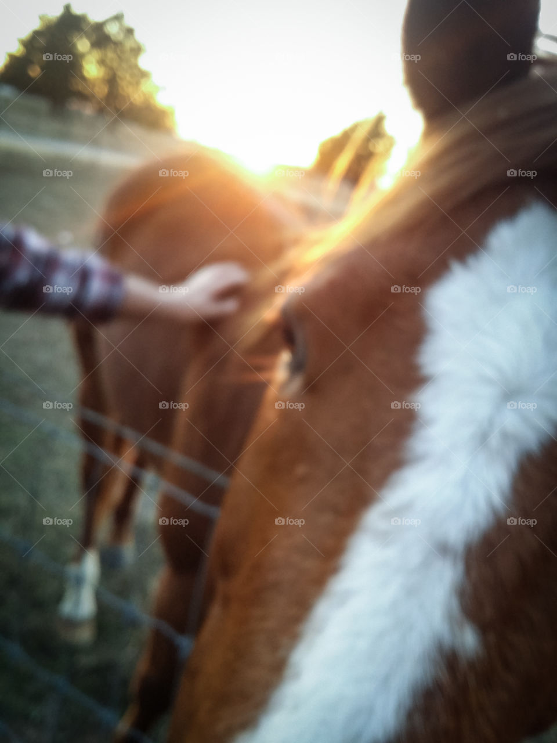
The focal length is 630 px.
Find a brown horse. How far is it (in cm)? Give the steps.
Location: (175, 381)
Opposite edges: (130, 724), (215, 154)
Size in the image = sqrt((215 - 130)**2 + (724 - 154)**2) = 576 px
Actual size ~ 140.0 cm
Depth = focal length * actual size / size in the image = 630 * 140.0 / 576 = 153.1 cm
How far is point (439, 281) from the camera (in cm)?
75.7
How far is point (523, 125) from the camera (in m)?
0.816
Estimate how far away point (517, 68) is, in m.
0.867
